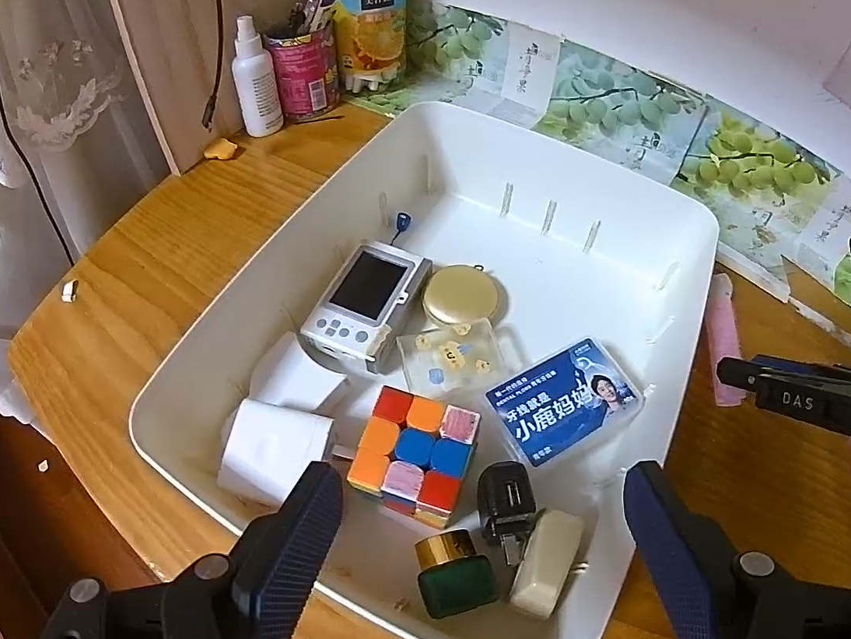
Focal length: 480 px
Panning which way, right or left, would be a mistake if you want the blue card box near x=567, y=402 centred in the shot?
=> left
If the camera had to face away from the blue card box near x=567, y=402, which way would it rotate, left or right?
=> left
